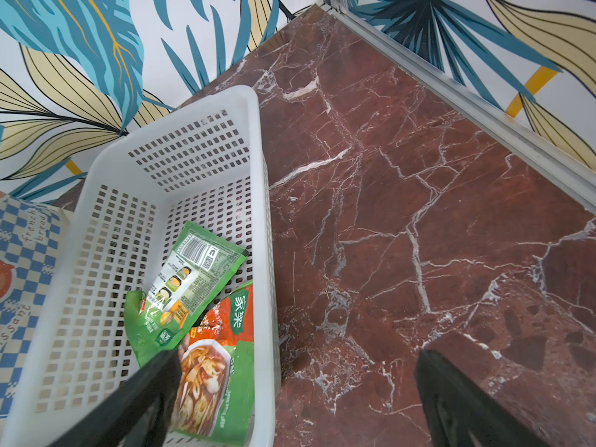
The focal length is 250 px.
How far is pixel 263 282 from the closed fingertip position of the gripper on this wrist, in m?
0.10

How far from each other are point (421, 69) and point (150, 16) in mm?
487

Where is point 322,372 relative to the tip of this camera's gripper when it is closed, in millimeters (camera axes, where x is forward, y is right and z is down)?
(155, 24, 88)

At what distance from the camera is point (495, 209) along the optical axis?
0.825 ft

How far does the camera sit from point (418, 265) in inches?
10.12

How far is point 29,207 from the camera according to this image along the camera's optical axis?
0.31 meters

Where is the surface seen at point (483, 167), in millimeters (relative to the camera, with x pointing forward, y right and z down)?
(271, 200, -56)

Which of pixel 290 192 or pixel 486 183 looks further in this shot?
pixel 290 192

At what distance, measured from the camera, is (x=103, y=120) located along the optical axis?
1.747ft

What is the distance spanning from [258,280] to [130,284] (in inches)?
9.70

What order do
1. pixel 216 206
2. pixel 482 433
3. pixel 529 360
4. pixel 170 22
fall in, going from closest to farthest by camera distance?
pixel 482 433
pixel 529 360
pixel 216 206
pixel 170 22

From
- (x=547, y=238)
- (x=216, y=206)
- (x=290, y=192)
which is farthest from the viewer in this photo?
(x=216, y=206)

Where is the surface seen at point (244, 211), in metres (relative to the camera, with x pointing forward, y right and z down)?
(0.354, -0.075, -0.016)

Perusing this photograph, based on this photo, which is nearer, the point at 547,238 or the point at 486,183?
the point at 547,238

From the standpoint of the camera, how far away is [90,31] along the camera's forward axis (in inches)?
16.96

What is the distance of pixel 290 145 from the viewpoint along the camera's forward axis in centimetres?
38.1

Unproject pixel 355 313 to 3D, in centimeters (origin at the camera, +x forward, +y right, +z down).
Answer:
(26.1, 5.9, 8.6)

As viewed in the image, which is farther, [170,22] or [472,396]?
[170,22]

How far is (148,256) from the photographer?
0.37 meters

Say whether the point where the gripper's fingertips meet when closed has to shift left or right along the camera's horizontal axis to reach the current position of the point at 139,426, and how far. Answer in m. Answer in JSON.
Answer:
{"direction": "left", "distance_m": 0.049}

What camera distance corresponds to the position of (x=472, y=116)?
303 millimetres

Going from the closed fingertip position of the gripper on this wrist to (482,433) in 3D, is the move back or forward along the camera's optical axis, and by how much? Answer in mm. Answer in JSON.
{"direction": "back", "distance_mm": 32}

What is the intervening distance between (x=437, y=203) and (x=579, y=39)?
174 mm

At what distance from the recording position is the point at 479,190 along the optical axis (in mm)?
264

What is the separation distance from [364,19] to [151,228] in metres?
0.55

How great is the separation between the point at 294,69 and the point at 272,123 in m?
0.12

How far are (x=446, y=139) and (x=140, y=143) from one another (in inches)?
15.50
